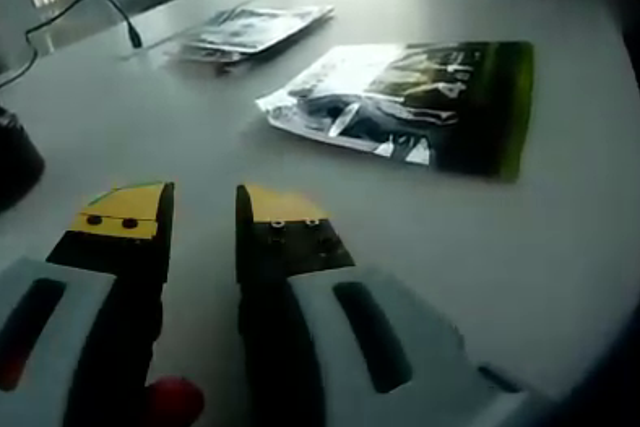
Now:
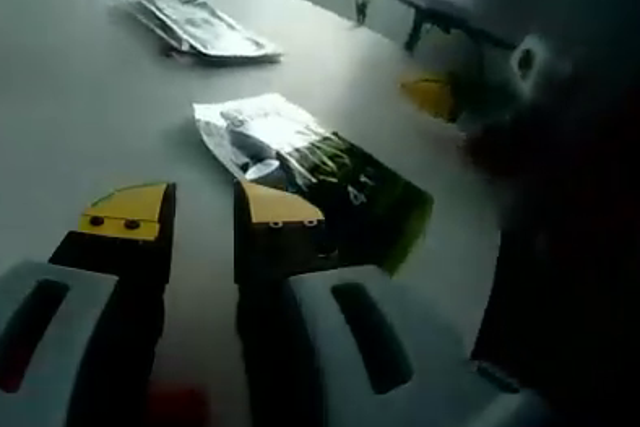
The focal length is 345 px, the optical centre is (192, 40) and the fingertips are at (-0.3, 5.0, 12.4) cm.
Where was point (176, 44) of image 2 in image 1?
[227, 60]
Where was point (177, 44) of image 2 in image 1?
[228, 59]
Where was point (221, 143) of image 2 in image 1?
[293, 119]
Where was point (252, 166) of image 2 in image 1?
[334, 121]
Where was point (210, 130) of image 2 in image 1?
[281, 113]
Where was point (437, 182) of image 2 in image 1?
[528, 24]
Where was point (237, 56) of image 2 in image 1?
[287, 36]
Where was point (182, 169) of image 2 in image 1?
[270, 157]
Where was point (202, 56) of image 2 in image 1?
[255, 56]
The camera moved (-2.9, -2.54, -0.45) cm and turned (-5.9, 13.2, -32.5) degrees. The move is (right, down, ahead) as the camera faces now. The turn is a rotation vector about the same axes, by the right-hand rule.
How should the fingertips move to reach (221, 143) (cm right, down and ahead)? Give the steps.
Match in image 1: (293, 119)
Lens distortion: small
With the camera's turn undone = (293, 119) rotated by (5.9, -13.2, 32.5) degrees = (168, 101)
Disparity in x = 168 − 221 = -53 px
Pixels from centre = 168 − 192 = -24 px
Depth = (focal length × move right − pixels from centre × move ahead) ÷ disparity = (345 × (-2.9) − (-24) × (-0.45)) ÷ (-53) = (-1000.5 − 10.8) ÷ (-53) = -1011.3 ÷ (-53) = 19.1 cm
Right of the camera ≈ 1.7 cm
Down from the camera ≈ 5.9 cm
Offset = (right, down, depth) − fingertips = (1.7, 5.9, 19.1) − (-0.3, 5.0, 12.4) = (2.0, 0.9, 6.7) cm
Between the fingers? no
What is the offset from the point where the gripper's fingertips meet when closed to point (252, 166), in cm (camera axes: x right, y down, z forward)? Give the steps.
Match in image 1: (334, 121)
Lens distortion: large, but it has little effect on this depth
With the camera's turn undone = (334, 121) rotated by (5.9, -13.2, 32.5) degrees = (199, 120)
Disparity in x = 199 − 252 = -53 px
Pixels from centre = 199 − 192 = 7 px
Depth = (focal length × move right − pixels from centre × move ahead) ÷ disparity = (345 × (-2.9) − 7 × (-0.45)) ÷ (-53) = (-1000.5 − (-3.15)) ÷ (-53) = -997.35 ÷ (-53) = 18.8 cm
Right of the camera ≈ 3.5 cm
Down from the camera ≈ 7.3 cm
Offset = (right, down, depth) − fingertips = (3.5, 7.3, 18.8) − (-0.3, 5.0, 12.4) = (3.8, 2.3, 6.4) cm
Between the fingers? no
